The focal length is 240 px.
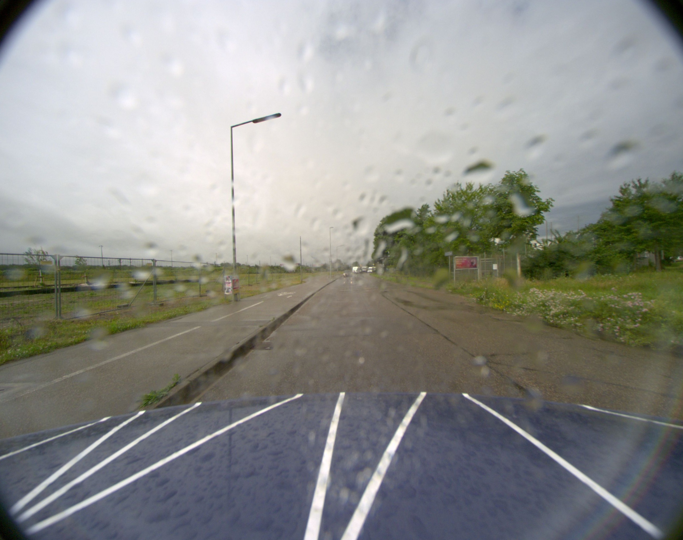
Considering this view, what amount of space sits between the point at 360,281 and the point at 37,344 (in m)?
25.2

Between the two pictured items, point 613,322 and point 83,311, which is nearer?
point 613,322

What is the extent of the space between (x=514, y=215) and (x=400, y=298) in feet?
25.9

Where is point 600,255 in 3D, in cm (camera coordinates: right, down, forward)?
(1531, -102, 1427)

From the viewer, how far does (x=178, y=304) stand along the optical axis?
37.2 ft

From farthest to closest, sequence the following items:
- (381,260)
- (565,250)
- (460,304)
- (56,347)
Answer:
(381,260)
(565,250)
(460,304)
(56,347)

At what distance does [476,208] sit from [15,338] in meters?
26.1

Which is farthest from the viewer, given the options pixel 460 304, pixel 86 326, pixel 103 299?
pixel 103 299

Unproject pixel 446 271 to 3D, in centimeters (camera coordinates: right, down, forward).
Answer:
(1094, -10, 2532)

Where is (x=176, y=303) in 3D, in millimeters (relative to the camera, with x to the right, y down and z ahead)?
(-8078, 1510, 11662)

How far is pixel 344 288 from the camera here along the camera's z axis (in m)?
20.0

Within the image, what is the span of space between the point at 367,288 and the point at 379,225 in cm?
4273

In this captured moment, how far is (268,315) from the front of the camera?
27.7 ft

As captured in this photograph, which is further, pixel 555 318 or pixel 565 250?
pixel 565 250

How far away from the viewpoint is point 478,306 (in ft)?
32.3

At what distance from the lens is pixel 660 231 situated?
2049 cm

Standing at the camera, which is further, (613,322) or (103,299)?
(103,299)

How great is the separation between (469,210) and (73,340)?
2384 centimetres

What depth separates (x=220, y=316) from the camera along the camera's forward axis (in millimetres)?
8444

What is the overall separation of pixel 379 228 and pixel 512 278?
41597mm

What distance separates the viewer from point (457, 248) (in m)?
21.2

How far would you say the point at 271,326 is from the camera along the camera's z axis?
21.9ft

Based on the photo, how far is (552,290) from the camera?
436 inches
